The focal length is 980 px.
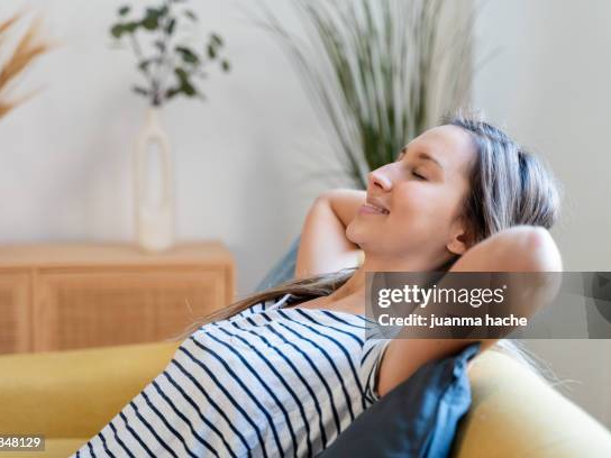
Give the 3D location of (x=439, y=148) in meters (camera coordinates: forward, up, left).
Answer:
(1.54, 0.13, -0.21)

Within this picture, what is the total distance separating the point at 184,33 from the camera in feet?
11.3

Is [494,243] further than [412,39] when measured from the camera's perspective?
No

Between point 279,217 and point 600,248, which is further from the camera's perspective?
point 279,217

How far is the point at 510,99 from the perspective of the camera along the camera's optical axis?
307cm

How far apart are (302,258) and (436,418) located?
92 cm

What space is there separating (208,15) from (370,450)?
8.33 ft

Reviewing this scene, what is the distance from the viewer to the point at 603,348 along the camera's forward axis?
2854mm

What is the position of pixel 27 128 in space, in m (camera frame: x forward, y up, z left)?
(3.43, 0.35, 0.97)

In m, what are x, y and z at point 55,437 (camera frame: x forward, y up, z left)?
(1.97, -0.42, 0.50)

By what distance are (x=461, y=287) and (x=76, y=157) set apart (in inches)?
99.3

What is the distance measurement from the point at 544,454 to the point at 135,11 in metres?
2.70

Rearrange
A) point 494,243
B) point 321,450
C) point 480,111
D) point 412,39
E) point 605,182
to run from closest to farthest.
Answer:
point 494,243, point 321,450, point 480,111, point 605,182, point 412,39

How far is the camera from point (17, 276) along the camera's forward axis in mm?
3064

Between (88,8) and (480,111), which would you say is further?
(88,8)

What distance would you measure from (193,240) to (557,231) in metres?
1.30

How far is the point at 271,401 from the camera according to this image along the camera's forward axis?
4.75 ft

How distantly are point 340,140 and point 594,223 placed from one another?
95cm

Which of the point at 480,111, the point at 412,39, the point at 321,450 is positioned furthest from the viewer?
the point at 412,39

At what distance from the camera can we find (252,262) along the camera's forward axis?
3568 mm

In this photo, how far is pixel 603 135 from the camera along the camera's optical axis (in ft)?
9.23

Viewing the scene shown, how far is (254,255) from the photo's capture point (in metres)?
3.56

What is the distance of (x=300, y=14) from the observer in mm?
3455
